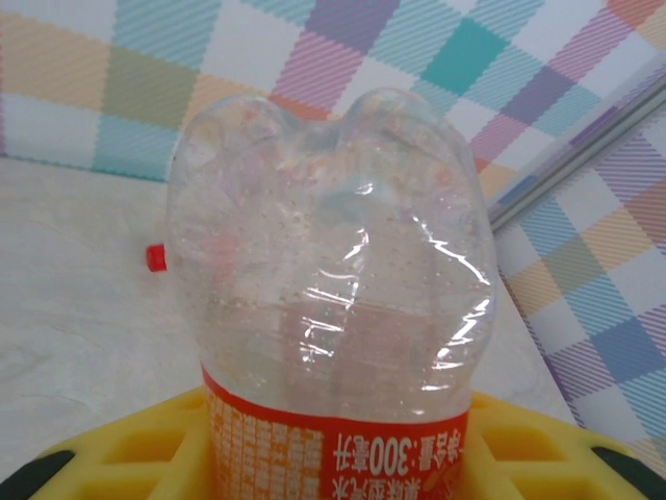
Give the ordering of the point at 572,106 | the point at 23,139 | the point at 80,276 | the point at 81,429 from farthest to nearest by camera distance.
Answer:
the point at 572,106, the point at 23,139, the point at 80,276, the point at 81,429

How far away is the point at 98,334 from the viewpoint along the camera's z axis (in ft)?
1.314

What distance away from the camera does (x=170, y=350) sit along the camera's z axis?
1.403 ft

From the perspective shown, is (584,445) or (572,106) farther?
(572,106)

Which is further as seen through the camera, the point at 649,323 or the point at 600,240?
the point at 600,240

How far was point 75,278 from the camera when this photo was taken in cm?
42.0

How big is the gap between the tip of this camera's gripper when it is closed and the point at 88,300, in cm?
40.4

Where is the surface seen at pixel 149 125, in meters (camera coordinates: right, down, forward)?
(-0.214, -0.151, 0.488)

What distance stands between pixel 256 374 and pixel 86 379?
39.0 cm

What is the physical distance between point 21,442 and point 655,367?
0.852 metres

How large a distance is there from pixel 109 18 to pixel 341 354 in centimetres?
44.9

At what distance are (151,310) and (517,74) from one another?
575mm

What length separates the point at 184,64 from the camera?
437mm

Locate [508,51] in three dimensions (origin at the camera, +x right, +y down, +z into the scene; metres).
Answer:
(0.241, -0.265, 0.537)

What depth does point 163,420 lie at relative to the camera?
7.2cm

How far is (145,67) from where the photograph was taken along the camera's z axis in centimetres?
42.9

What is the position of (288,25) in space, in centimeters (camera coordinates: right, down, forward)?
(-4.1, -24.1, 43.3)

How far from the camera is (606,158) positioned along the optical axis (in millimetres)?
747

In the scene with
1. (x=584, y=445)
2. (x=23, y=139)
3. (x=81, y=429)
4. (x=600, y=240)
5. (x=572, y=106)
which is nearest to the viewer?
(x=584, y=445)

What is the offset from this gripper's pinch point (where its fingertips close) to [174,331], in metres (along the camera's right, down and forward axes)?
(-0.166, 0.052, 0.348)

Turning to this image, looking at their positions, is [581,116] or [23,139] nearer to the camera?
[23,139]

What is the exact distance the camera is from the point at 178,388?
410 mm

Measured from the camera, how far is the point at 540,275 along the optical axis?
0.832 metres

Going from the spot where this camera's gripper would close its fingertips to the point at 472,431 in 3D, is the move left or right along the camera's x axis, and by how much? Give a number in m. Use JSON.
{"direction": "right", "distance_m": 0.024}

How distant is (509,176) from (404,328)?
2.675 feet

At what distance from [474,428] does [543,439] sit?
1.1 cm

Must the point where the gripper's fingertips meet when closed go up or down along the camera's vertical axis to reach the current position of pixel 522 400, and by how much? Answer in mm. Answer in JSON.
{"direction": "down", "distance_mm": 211}
